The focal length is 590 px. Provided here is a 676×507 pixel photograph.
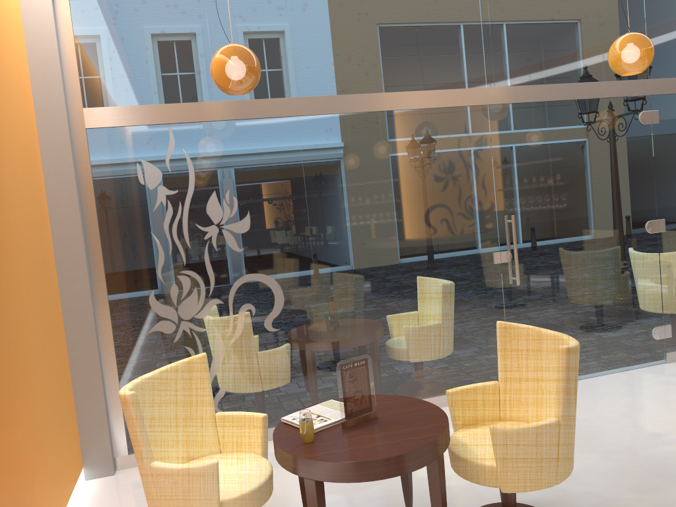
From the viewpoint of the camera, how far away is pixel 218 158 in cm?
440

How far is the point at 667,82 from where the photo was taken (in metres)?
5.37

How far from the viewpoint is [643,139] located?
17.5 feet

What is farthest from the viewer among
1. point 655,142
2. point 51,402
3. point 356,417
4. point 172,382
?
point 655,142

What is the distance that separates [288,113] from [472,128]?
1.56 metres

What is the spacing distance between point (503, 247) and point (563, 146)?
1052 millimetres

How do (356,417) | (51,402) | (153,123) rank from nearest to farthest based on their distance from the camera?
(356,417), (51,402), (153,123)

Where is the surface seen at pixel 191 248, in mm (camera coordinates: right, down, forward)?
(-1101, -37, 4387)

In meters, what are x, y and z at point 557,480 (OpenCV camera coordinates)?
(1.04, 1.08, 2.77)

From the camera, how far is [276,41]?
4.47 m

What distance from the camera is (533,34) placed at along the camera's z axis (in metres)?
5.01

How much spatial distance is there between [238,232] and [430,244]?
1577 millimetres

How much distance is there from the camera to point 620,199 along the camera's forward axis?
5309mm

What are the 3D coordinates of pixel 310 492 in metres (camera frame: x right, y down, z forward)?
(-0.12, 1.05, 2.58)

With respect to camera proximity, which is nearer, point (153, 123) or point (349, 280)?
point (153, 123)

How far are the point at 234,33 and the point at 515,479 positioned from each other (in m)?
3.56

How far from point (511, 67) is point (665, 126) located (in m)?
1.66

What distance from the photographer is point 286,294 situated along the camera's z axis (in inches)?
180

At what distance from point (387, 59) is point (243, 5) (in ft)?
3.89

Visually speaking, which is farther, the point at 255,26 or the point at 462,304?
the point at 462,304

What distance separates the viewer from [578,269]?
17.2 ft

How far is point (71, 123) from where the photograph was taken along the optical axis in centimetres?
413

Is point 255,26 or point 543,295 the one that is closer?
point 255,26
